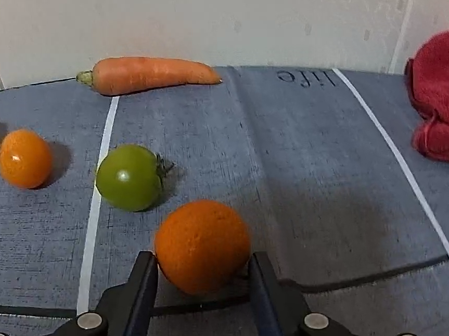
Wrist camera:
Imagine a barrier running down the right edge of the frame. Which would be nearer to it sideways, the carrot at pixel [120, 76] or the orange at pixel [201, 244]?
A) the orange
B) the carrot
A) the orange
Which of the image's two halves, left or right, should you print if you want the carrot in the print?
A) left
B) right
A) left
If the green tomato at pixel [129, 181] gets towed away from the middle of the image, which side goes first, left or right?
A) right
B) left
B) left
If a radar at the camera scanned the scene, which of the carrot or the green tomato at pixel [129, 181] would give the longer echo delay?
A) the carrot
B) the green tomato
A) the carrot
If x-coordinates increased from the right edge toward the left edge, would the orange at pixel [201, 244] have a lower x-coordinate than the green tomato at pixel [129, 181]?
A) yes
B) no
A) yes
